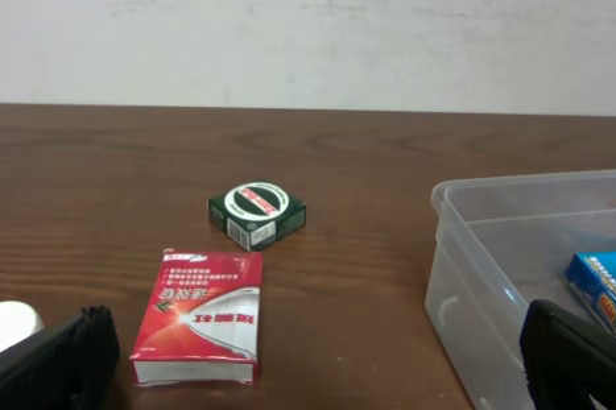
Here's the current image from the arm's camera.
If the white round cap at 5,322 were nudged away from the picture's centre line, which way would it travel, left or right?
Left.
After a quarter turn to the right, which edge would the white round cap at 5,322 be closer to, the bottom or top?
Top.
